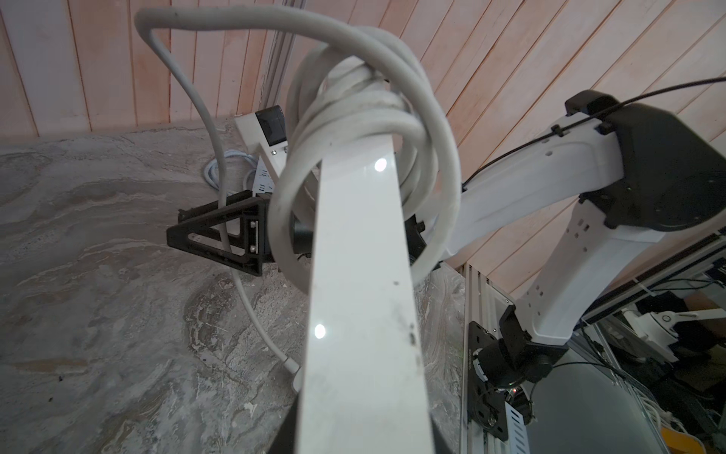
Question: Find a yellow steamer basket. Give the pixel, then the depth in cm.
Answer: No yellow steamer basket in view, so I can't say.

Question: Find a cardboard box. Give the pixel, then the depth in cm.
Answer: There isn't a cardboard box in this view.

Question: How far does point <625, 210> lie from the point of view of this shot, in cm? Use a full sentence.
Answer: In camera coordinates, point <625, 210> has a depth of 23.8 centimetres.

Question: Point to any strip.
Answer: <361, 275>

